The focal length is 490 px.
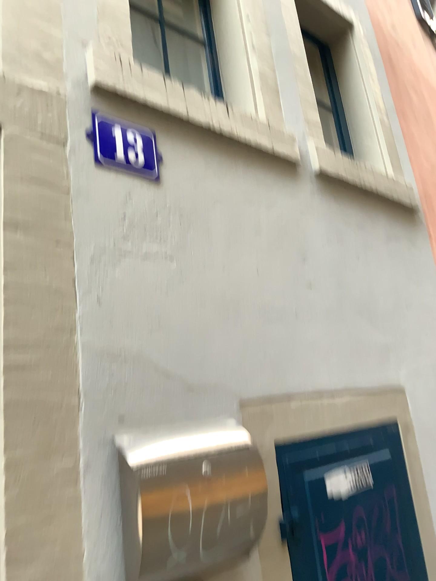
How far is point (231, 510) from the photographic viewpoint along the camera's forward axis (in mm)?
1137

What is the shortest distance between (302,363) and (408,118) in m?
2.11

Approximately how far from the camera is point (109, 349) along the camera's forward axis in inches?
45.4

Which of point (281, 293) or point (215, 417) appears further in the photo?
point (281, 293)

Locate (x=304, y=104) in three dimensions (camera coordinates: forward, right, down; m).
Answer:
(2.12, 0.37, -0.80)

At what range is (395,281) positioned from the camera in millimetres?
2229

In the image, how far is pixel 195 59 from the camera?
2.04 meters

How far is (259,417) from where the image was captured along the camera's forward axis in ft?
4.68

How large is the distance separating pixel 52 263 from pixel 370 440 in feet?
4.25

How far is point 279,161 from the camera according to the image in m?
1.84

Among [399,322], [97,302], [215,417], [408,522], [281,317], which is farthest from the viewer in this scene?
[399,322]

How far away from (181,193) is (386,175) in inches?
56.3

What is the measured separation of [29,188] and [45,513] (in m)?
0.71

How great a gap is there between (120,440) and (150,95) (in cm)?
98

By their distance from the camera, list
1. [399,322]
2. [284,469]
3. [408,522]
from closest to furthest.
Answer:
[284,469] → [408,522] → [399,322]

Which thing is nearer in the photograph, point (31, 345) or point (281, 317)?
point (31, 345)

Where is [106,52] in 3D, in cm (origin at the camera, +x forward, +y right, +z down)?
(142, -33, -69)

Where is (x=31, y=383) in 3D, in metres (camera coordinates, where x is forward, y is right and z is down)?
(1.02, -0.39, 0.20)

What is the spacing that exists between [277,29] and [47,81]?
1.30 m

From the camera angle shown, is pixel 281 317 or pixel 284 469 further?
pixel 281 317

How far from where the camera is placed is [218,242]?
1.51 metres

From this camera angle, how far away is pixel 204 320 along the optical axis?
1388mm

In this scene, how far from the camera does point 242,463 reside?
1207 mm
